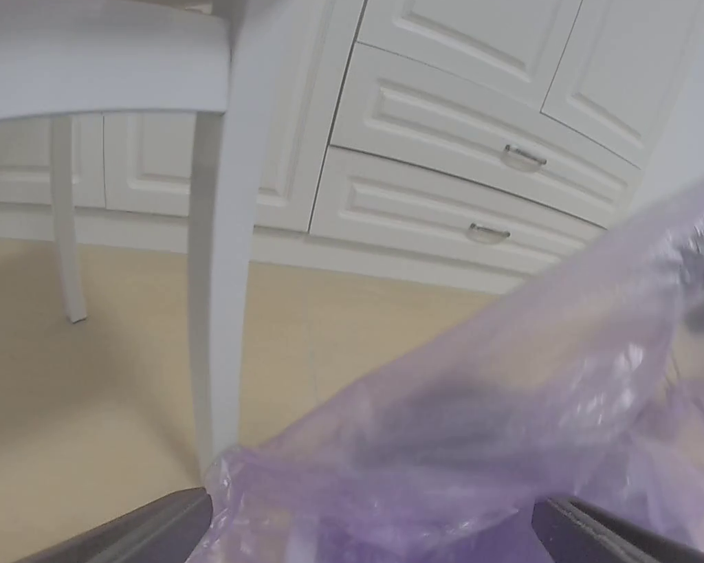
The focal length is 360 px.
point column 126, row 429 distance from lens (cm): 34.6
d_depth(point column 225, row 440, point column 165, row 527) (cm): 18.7
real distance point column 126, row 429 to point column 205, row 441 (cm): 17.8
depth to point column 422, row 247 (cm): 78.6
point column 205, row 441-to-point column 360, row 269 depth gap (cm): 55.0
point column 286, row 116 observed depth (cm): 59.4
estimated 3D distance, point column 286, row 116 to point column 225, row 440 (cm): 53.3
